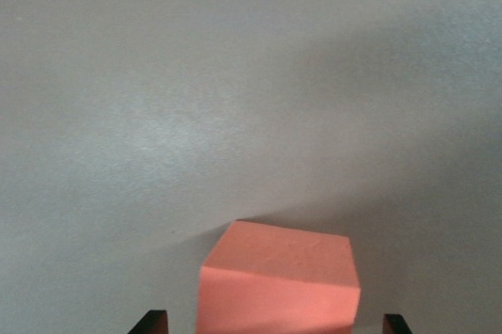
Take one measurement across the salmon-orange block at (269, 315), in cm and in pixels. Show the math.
Real size ≈ 6.1 cm
Endpoints: (197, 304), (351, 328)
Apparent size = √((351 - 197)² + (328 - 304)²) = 156 px
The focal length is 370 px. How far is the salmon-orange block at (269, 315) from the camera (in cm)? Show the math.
Depth = focal length × real size / apparent size = 370 × 6.1 / 156 = 14.5 cm
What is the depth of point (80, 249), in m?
0.204
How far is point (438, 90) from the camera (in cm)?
17.8
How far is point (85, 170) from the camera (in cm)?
19.3
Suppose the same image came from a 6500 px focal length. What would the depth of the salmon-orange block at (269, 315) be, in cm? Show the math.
Depth = focal length × real size / apparent size = 6500 × 6.1 / 156 = 254.2 cm
